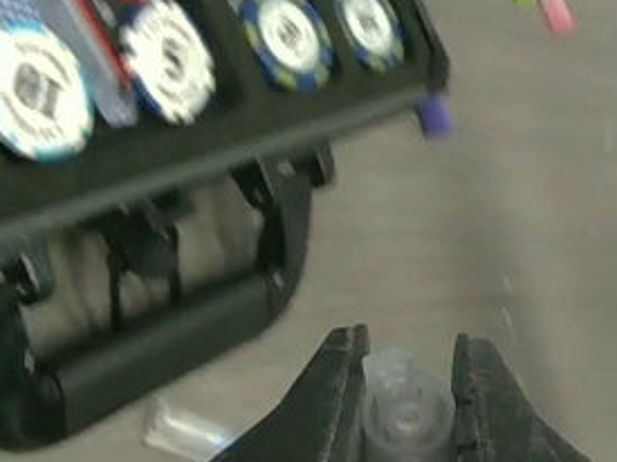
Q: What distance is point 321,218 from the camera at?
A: 0.414 metres
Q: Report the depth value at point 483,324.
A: 0.463 metres
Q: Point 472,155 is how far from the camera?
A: 0.495 metres
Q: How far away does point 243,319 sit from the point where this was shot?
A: 0.346 metres
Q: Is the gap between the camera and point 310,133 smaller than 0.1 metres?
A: Nope
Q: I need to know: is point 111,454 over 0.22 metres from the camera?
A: Yep
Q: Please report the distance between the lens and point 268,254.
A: 0.358 metres
